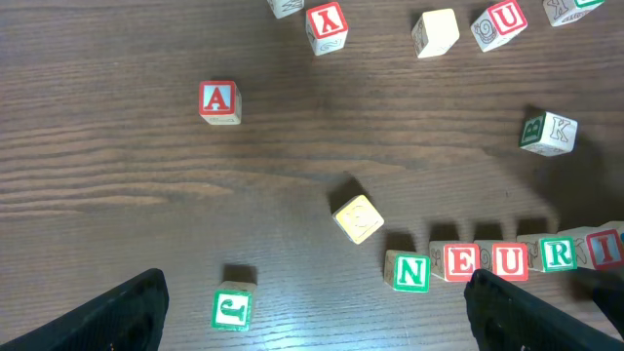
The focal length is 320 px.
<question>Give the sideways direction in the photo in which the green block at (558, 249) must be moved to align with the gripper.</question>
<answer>left</answer>
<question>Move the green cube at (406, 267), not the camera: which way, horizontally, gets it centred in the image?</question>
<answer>left</answer>
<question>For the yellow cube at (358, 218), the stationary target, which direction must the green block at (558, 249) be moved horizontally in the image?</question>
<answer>left</answer>
